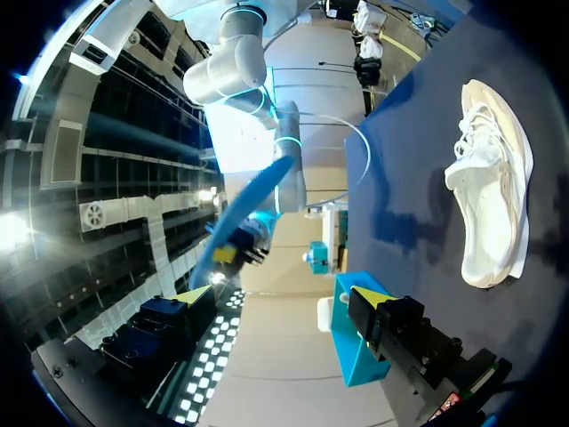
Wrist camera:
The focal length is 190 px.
What's the depth of the spot at 150,286 in this frame?
Around 3.69 m.
Guess how far the spot at 244,325 is from the lens.
The spot at 244,325 sits about 2.37 m away.
Quick one: the spot at 315,150 or the spot at 319,237, which is farther out from the camera?
The spot at 319,237 is deeper.
In this picture, how far from the camera is the spot at 133,287?
3.21 m, roughly.
Which has the larger distance to the camera, the spot at 191,187 or the spot at 143,124?
The spot at 191,187 is further away.
distance the spot at 191,187 and the spot at 244,325
roughly 4.72 m
If I drew a straight line from the spot at 315,150 to the spot at 319,237, how long would it be?
Around 1.13 m, point to point.
